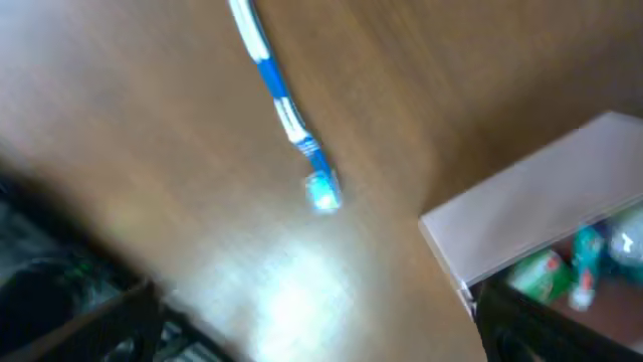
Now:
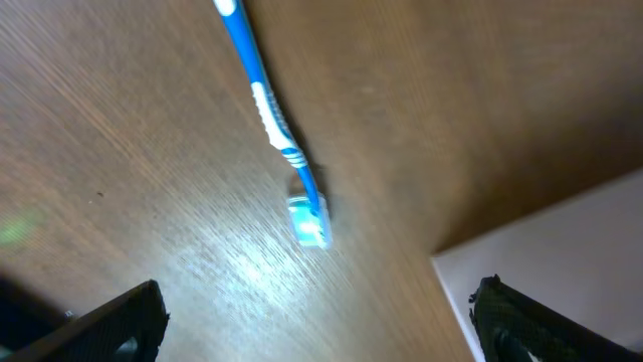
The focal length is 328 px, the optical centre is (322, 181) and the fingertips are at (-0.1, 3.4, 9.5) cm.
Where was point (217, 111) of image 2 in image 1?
[258, 118]
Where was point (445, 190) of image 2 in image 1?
[418, 161]
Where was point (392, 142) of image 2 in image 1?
[375, 130]
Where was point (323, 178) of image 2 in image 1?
[331, 158]
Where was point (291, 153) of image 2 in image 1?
[309, 140]
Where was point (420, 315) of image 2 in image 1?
[418, 266]
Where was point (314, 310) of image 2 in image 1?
[337, 265]
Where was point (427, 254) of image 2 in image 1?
[417, 214]
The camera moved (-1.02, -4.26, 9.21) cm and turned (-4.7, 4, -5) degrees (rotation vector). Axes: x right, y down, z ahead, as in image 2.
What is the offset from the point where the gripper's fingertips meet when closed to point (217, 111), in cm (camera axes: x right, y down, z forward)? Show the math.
Match in image 1: (258, 118)
Lens distortion: small
Without the rotation = (258, 118) rotated by (4.7, -4, 5) degrees = (240, 82)
Parallax in y = 82 - 111 = -29 px
Pixels from centre = 82 - 181 = -99 px
Depth = (focal length × move down - pixels from centre × move ahead) / parallax = (328 × (-4.26) - (-99) × 9.21) / (-29) = (-1397.28 - (-911.79)) / (-29) = -485.49 / (-29) = 16.7 cm
Right of the camera = (x - centre x) × depth / focal length = (217 - 322) × 16.7 / 328 = -5.3 cm
Down from the camera = (y - centre y) × depth / focal length = (111 - 181) × 16.7 / 328 = -3.6 cm
From the fingertips = (right, down, depth) - fingertips = (-5.3, -3.6, 16.7) - (-0.1, 3.4, 9.5) = (-5.2, -7.0, 7.2) cm
Is that point where the fingertips would close? no
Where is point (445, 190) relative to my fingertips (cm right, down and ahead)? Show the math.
Match in image 1: (418, 161)
Lens distortion: small
Without the rotation = (418, 161) rotated by (4.7, -4, 5) degrees = (397, 142)
Parallax in x = 397 - 445 = -48 px
Pixels from centre = 397 - 322 = 75 px
Depth = (focal length × move right - pixels from centre × move ahead) / parallax = (328 × (-1.02) - 75 × 9.21) / (-48) = (-334.56 - 690.75) / (-48) = -1025.31 / (-48) = 21.4 cm
Right of the camera = (x - centre x) × depth / focal length = (445 - 322) × 21.4 / 328 = 8.0 cm
Down from the camera = (y - centre y) × depth / focal length = (190 - 181) × 21.4 / 328 = 0.6 cm
From the fingertips = (right, down, depth) - fingertips = (8.0, 0.6, 21.4) - (-0.1, 3.4, 9.5) = (8.1, -2.8, 11.9) cm
Is that point where the fingertips would close? no
